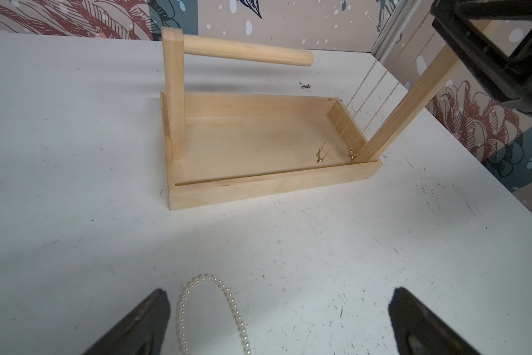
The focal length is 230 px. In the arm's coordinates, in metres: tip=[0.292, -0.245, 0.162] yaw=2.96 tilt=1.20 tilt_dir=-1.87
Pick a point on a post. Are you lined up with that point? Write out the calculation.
Post: pixel (172, 34)
Going straight down, the gripper lands at: (228, 342)
Error right in the picture ≈ -0.092 m
Error up in the picture ≈ 0.172 m
Picture right, in the arm's axes = (cos(yaw), sin(yaw)) = (cos(2.96), sin(2.96)) = (-0.984, 0.181)
Picture up, in the arm's axes = (-sin(yaw), cos(yaw)) = (-0.181, -0.984)
Move = error right × picture right + error up × picture up = -0.092 × (-0.984, 0.181) + 0.172 × (-0.181, -0.984) = (0.059, -0.186) m
New position = tip + move = (0.292, -0.245) + (0.059, -0.186) = (0.351, -0.431) m
Length of the move = √(0.059² + (-0.186)²) = 0.195 m
Lined up (within 0.02 m)? 0.195 ≥ 0.02, so no
